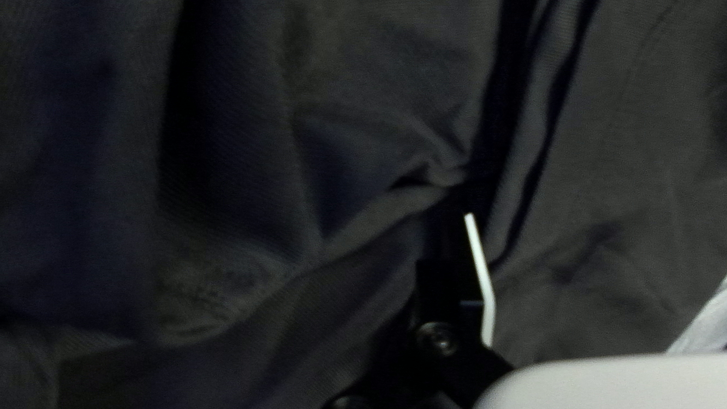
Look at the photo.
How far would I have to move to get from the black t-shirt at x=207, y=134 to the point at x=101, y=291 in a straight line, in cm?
3cm
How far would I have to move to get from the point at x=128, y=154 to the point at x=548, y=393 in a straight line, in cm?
6cm
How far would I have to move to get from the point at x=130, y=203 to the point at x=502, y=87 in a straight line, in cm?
10cm
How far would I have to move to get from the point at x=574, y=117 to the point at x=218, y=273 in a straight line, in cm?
9cm
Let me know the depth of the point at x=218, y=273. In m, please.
0.11m
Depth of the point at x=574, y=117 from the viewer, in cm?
14cm
